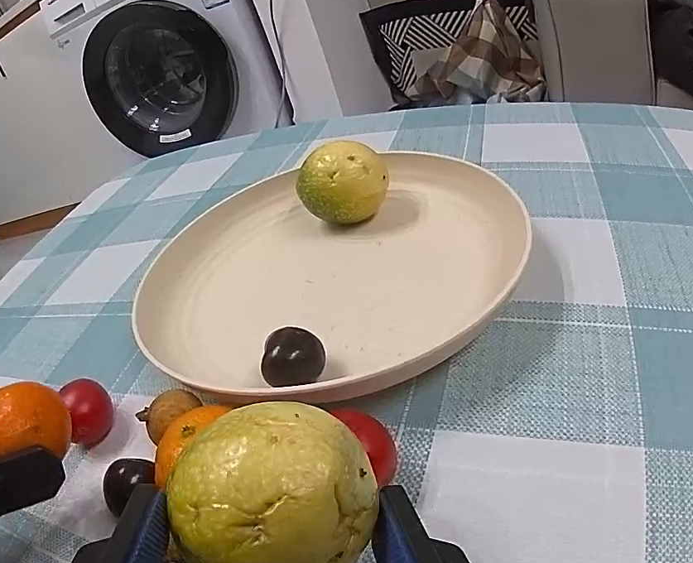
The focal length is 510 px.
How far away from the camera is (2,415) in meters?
0.132

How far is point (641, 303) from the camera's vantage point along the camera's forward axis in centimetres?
19.9

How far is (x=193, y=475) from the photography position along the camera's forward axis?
9.7cm

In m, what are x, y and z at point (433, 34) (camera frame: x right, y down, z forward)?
(0.296, -0.792, 1.469)

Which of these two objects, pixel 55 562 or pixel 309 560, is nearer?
pixel 309 560

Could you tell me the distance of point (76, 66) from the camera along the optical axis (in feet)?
4.088

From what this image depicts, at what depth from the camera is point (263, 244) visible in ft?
0.989

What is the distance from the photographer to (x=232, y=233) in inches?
12.18

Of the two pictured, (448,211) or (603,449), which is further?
(448,211)

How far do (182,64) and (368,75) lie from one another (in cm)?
57.3

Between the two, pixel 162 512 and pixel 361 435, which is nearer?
pixel 162 512

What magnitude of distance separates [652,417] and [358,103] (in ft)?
4.331

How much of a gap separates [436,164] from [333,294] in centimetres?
10.5

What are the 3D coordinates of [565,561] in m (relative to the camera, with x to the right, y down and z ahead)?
(0.068, 0.077, 0.122)

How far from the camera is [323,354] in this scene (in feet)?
0.637

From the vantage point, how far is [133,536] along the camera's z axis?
8.3cm

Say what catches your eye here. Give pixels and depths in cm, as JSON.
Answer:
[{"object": "yellow-green guava", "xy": [271, 501], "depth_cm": 9.0}]

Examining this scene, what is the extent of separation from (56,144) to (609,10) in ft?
5.633
